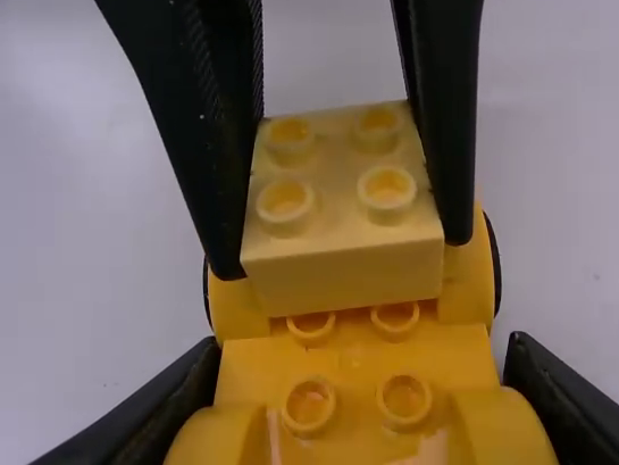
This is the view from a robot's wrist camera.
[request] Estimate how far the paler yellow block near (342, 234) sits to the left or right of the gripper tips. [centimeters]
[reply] left 0.4
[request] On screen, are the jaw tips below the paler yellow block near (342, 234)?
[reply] yes
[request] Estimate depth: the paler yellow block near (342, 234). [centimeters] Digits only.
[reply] 7.1
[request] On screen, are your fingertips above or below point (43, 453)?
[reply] above
